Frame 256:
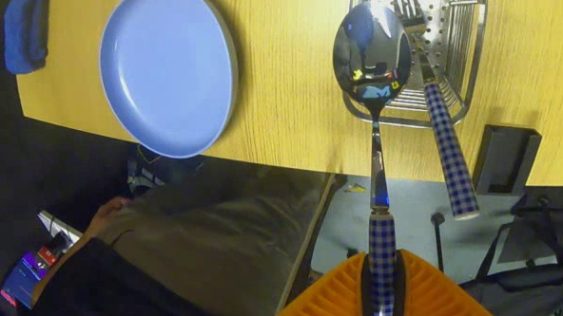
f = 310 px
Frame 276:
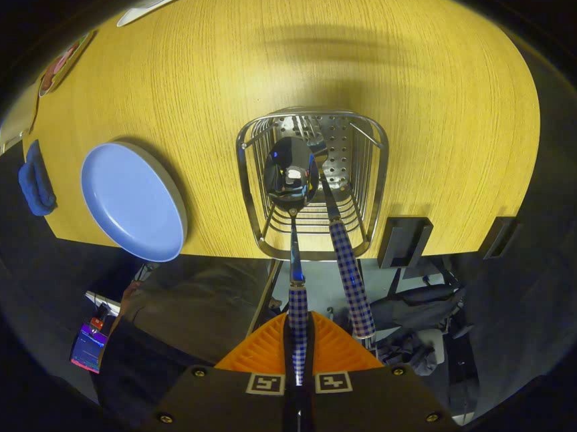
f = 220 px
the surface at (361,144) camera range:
19.0 centimetres
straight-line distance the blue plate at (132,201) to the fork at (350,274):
31.5 centimetres
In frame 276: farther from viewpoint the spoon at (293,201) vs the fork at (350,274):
The spoon
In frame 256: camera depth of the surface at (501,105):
22.4 centimetres
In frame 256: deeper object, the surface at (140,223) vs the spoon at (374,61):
The surface at (140,223)
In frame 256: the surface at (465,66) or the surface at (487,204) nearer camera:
The surface at (465,66)
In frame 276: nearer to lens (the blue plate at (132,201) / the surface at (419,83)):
The surface at (419,83)
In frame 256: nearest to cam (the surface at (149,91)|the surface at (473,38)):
The surface at (473,38)
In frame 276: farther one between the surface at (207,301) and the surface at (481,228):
The surface at (207,301)
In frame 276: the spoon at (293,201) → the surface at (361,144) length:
9.8 centimetres
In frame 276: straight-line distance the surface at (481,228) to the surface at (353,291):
25.7 centimetres
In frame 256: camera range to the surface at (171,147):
35.3 centimetres
